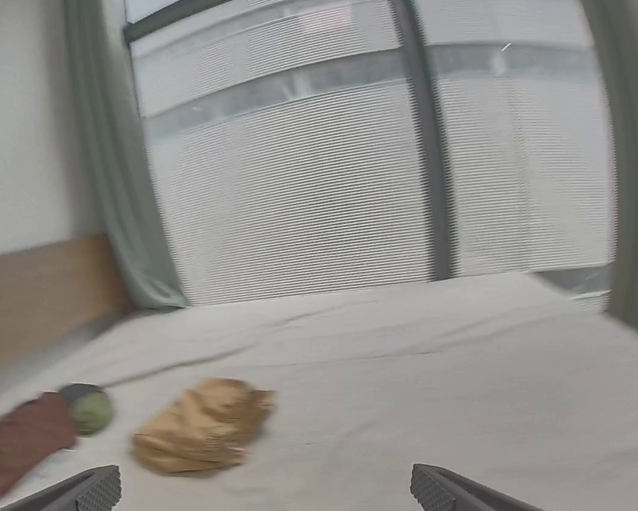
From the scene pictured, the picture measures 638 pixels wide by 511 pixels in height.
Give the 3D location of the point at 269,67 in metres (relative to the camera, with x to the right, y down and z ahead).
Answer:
(-0.210, -0.920, 1.439)

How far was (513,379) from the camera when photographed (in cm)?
57.6

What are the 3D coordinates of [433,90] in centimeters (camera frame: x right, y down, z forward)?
(50.8, -72.0, 131.2)

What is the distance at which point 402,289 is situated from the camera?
4.333 ft

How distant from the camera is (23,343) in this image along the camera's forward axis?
0.81m

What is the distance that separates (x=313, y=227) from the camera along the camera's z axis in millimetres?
1521

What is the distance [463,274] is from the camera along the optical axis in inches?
56.54

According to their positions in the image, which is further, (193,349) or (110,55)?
(110,55)

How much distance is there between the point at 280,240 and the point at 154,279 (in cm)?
66.8

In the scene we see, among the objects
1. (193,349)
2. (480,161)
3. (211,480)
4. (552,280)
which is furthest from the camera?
(480,161)

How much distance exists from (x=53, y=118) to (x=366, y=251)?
5.577 ft

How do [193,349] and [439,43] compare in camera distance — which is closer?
[193,349]

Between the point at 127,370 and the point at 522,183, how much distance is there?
5.767 feet

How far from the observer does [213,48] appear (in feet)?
4.72

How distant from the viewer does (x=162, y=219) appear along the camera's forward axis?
144.1cm

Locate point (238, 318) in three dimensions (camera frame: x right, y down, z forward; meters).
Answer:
(-0.318, 0.248, 1.204)

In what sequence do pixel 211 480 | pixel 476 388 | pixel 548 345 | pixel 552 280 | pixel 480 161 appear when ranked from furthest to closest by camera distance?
pixel 480 161 → pixel 552 280 → pixel 548 345 → pixel 476 388 → pixel 211 480

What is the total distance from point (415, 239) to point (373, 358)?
0.90 m

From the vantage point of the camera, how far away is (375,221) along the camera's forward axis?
1.51 meters

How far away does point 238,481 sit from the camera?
0.39 m

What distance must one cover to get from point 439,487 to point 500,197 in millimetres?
1561

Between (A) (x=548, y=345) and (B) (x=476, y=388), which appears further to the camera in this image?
(A) (x=548, y=345)

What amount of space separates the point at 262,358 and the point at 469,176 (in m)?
1.19
